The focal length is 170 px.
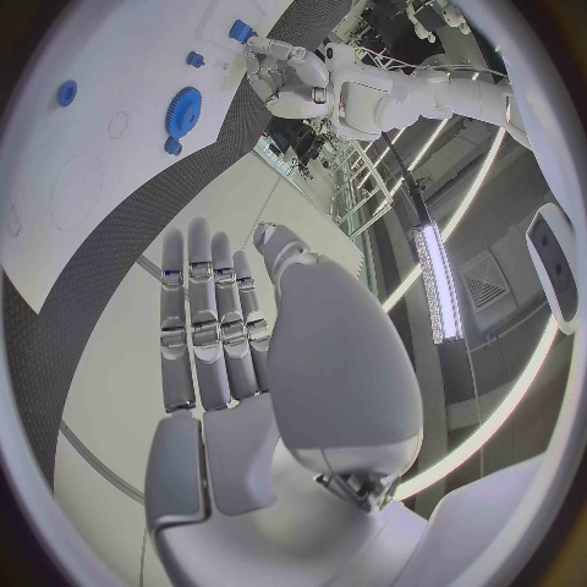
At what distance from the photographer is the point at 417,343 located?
72.93 inches

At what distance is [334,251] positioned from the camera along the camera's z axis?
1.645 metres

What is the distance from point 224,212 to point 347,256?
1.276 metres

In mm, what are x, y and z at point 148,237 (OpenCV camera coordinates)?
(-288, -92, 266)

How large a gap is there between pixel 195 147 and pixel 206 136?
0.031 meters

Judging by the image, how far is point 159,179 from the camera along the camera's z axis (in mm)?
205

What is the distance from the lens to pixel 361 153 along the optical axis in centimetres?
116.6

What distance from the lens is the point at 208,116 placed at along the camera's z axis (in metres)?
0.211

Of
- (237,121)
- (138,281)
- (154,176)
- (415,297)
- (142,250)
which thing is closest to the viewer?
(154,176)

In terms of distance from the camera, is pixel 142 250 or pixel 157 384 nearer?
pixel 142 250

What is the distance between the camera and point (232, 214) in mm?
1194

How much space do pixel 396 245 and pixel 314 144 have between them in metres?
1.924

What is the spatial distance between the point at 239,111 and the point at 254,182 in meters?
1.010

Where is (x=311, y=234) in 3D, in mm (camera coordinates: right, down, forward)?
(217, -444, 1507)

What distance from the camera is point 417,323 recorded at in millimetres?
1926

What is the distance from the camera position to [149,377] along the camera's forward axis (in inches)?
28.12

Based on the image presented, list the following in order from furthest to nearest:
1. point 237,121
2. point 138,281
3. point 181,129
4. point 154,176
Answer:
point 138,281
point 237,121
point 154,176
point 181,129

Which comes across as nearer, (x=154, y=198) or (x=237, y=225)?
(x=154, y=198)

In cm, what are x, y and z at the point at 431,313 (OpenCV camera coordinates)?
(51.3, 5.8, 46.3)

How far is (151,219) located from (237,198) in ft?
3.511

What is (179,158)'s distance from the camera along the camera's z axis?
0.711ft

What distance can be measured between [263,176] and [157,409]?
5.095ft
